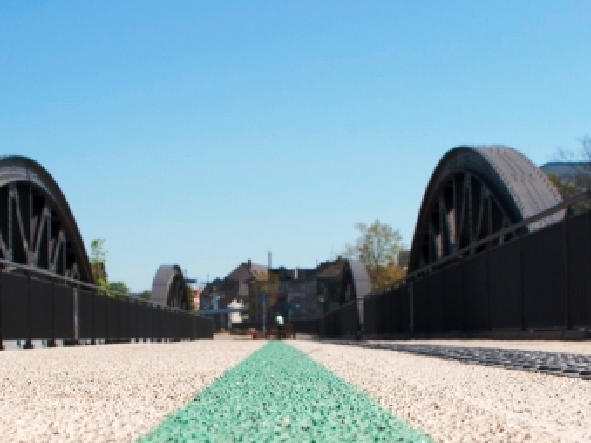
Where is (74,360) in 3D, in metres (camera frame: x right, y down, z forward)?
(-1.54, 0.96, 8.99)

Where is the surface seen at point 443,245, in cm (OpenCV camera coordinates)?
(414, 65, 3637)

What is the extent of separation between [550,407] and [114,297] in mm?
29853

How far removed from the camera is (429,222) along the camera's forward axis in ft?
126

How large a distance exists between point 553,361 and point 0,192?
24.4m

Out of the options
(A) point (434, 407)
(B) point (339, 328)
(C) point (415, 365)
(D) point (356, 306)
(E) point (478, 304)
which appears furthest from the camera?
(B) point (339, 328)

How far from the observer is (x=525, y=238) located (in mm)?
17201

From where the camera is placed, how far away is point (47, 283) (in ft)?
73.2

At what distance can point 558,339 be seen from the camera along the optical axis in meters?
15.2

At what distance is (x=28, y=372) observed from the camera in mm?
6195

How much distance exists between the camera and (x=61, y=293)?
23.6m

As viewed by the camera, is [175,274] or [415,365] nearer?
[415,365]

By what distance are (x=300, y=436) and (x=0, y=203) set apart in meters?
28.5

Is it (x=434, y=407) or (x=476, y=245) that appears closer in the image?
(x=434, y=407)

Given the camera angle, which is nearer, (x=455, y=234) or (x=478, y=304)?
(x=478, y=304)

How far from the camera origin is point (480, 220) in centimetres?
2911

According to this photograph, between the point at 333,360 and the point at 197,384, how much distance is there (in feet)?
13.2

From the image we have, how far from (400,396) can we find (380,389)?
0.45 m

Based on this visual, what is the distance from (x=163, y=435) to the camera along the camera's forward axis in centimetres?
270

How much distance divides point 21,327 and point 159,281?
42624mm

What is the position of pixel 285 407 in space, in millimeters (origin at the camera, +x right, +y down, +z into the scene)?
(-30, 507, 3561)

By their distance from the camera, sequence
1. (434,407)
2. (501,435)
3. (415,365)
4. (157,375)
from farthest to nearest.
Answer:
1. (415,365)
2. (157,375)
3. (434,407)
4. (501,435)

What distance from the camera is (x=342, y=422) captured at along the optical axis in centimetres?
301
